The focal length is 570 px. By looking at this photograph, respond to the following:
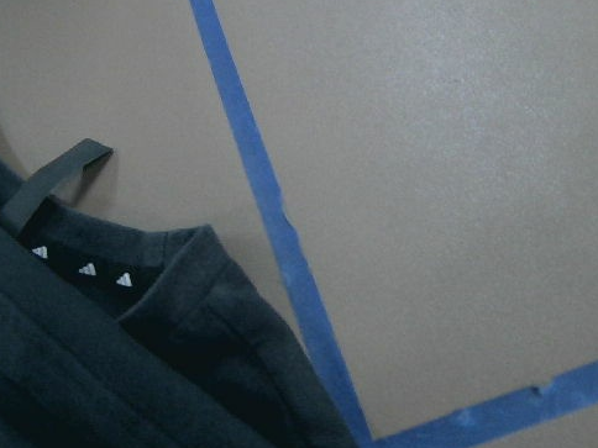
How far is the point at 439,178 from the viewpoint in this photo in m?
0.19

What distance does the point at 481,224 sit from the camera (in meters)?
0.18

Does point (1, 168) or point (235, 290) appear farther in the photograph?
point (1, 168)

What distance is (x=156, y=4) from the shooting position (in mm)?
260

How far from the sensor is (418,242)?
0.19 m

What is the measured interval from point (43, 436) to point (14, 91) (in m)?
0.16

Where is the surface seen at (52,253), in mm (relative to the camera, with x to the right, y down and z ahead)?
(-90, 11, 208)

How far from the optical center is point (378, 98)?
21.1 cm

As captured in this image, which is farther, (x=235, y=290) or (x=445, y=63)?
(x=445, y=63)

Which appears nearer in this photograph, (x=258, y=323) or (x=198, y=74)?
(x=258, y=323)

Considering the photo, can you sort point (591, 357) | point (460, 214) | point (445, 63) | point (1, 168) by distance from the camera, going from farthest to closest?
point (1, 168)
point (445, 63)
point (460, 214)
point (591, 357)

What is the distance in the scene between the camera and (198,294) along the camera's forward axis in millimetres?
180

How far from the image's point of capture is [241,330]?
17.7cm

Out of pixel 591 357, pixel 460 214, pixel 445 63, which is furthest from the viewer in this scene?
pixel 445 63

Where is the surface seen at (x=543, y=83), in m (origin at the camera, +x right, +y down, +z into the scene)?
(0.084, -0.049, 0.198)

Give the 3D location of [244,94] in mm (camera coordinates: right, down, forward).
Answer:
(-22, -52, 227)

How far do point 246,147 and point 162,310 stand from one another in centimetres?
7.1

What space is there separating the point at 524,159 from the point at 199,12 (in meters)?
0.15

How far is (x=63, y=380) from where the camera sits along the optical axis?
180 mm

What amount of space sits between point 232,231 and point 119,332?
2.02 inches

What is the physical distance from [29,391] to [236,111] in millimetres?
123

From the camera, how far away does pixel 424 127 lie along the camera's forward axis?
20.2cm

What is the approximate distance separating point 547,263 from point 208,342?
0.11 metres
